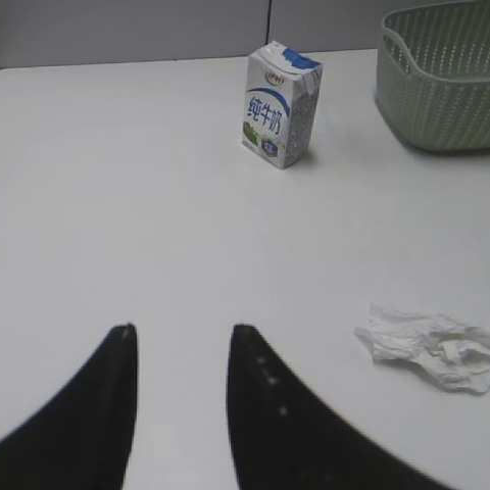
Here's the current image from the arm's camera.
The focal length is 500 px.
**Where's the blue-topped white carton seen at [283, 89] relative to the claw, left or right?**
Right.

**Forward gap along the approach axis between gripper tips and the blue-topped white carton seen at [283, 89], in centimeters?**
Approx. 37.5 centimetres.

**Vertically, in the gripper's view, how far is the blue-topped white carton seen at [283, 89] from the jaws' center line, in centimeters?**
Up by 3.3 centimetres.

